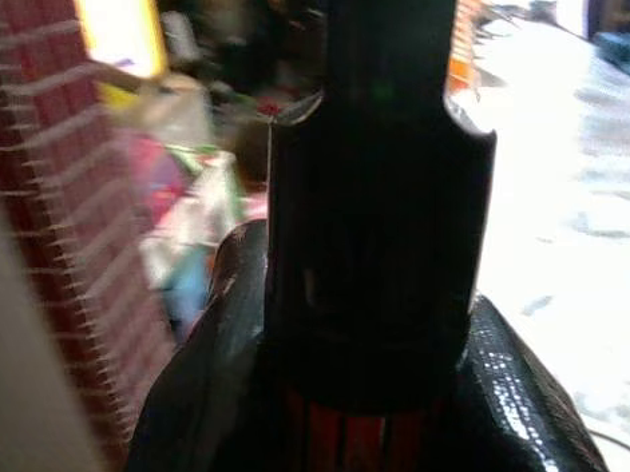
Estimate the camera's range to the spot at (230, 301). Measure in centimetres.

7.0

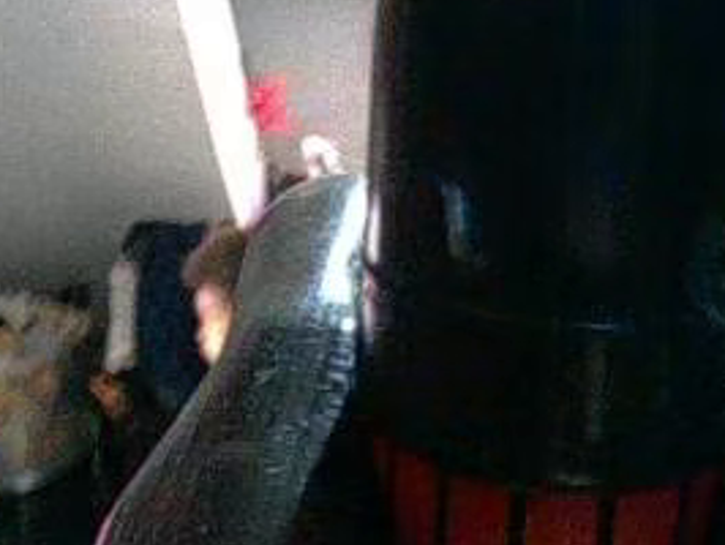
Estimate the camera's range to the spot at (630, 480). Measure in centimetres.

5.8

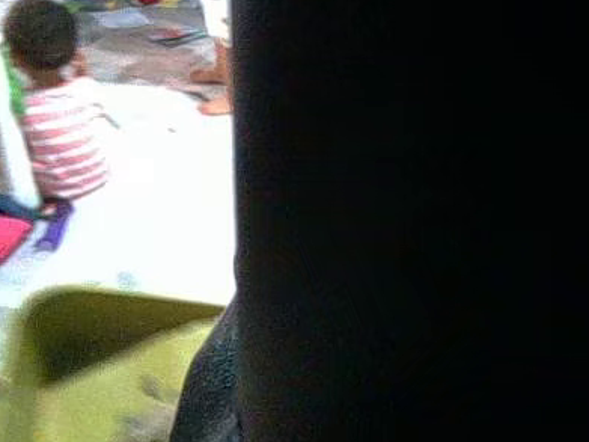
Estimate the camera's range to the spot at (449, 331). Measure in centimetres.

6.4

